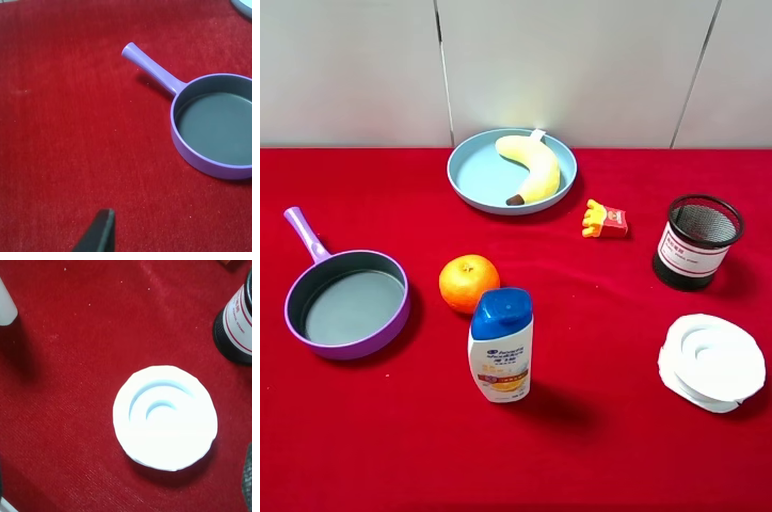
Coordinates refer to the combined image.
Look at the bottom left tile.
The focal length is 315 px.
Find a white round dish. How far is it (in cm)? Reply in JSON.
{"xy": [164, 417], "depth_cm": 33.2}
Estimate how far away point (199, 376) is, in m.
0.36
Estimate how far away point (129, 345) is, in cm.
36.8
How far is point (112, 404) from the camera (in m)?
0.35
